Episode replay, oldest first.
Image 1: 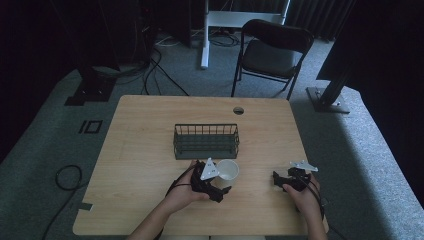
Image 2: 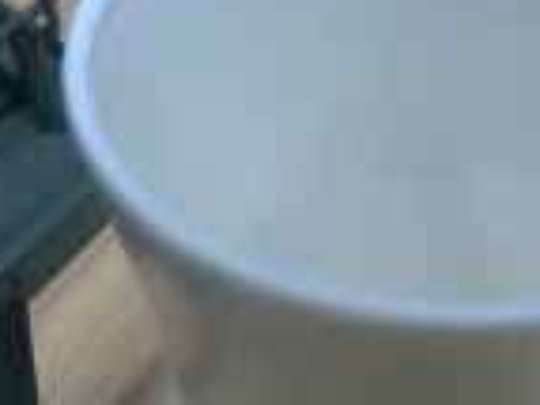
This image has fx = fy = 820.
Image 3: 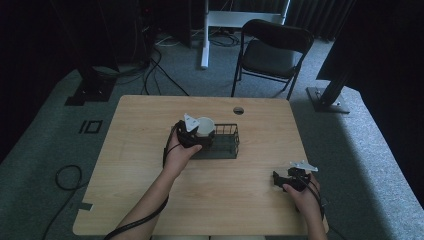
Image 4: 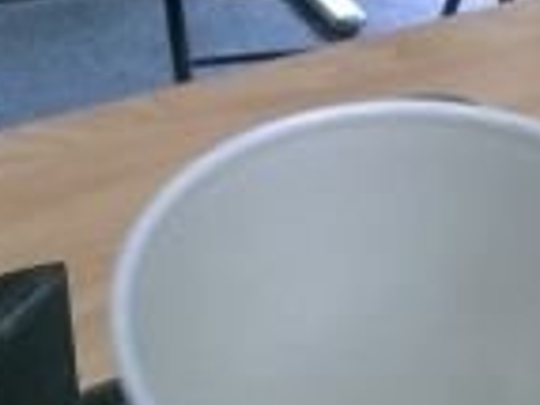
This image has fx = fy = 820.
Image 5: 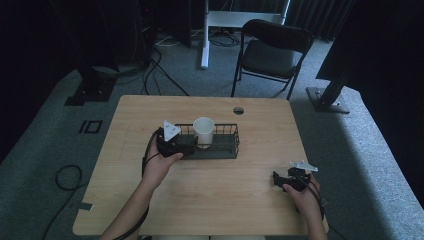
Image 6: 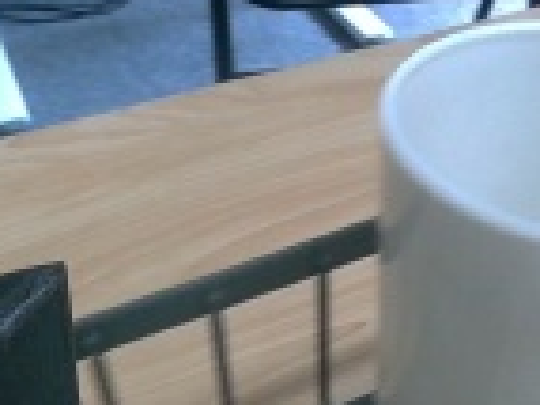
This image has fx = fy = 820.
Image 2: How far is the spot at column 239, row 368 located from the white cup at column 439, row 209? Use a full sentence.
distance from the spot at column 239, row 368 to the white cup at column 439, row 209 is roughly 6.9 cm
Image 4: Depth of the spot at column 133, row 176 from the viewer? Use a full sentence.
In camera coordinates, the spot at column 133, row 176 has a depth of 35.5 cm.
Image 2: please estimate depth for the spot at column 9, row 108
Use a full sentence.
Measured from the camera, the spot at column 9, row 108 is 20.5 cm away.
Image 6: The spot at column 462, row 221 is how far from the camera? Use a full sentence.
The distance between the lens and the spot at column 462, row 221 is 12.2 cm.
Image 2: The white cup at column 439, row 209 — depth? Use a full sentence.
The depth at the white cup at column 439, row 209 is 13.5 cm.
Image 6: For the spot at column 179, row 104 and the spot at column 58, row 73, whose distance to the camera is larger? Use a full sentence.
Measured from the camera, the farther of the spot at column 179, row 104 and the spot at column 58, row 73 is the spot at column 58, row 73.
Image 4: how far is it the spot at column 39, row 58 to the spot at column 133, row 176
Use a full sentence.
The spot at column 133, row 176 lies at a distance from the spot at column 39, row 58 of about 137.2 cm.
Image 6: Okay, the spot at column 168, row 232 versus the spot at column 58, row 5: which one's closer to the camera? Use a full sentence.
Measured from the camera, the closer of the spot at column 168, row 232 and the spot at column 58, row 5 is the spot at column 168, row 232.
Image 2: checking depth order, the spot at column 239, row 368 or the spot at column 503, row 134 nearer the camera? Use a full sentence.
Weighing the spot at column 239, row 368 against the spot at column 503, row 134 for camera distance, the nearer is the spot at column 239, row 368.
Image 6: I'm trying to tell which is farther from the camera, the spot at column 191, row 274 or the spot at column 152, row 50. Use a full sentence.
Of the spot at column 191, row 274 and the spot at column 152, row 50, the more remote from the camera is the spot at column 152, row 50.
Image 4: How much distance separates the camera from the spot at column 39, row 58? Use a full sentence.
The camera sees the spot at column 39, row 58 at a depth of 164.8 cm.
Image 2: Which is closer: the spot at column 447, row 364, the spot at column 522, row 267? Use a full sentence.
From the camera's viewpoint, the closer of the spot at column 447, row 364 and the spot at column 522, row 267 is the spot at column 447, row 364.
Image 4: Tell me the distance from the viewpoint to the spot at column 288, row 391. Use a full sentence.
The distance from the camera to the spot at column 288, row 391 is 13.7 cm.
